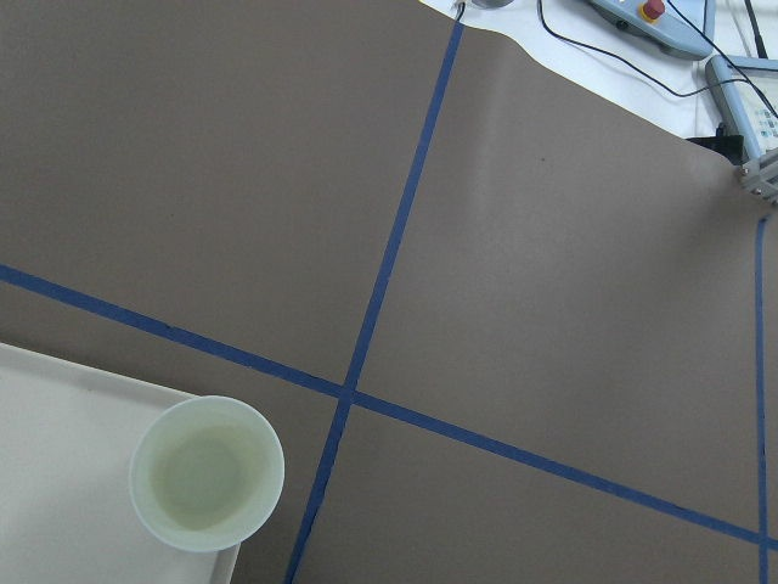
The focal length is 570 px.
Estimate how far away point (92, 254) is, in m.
0.384
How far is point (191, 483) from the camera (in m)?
0.355
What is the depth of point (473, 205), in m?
0.506
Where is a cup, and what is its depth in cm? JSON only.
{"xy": [207, 467], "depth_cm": 36.1}
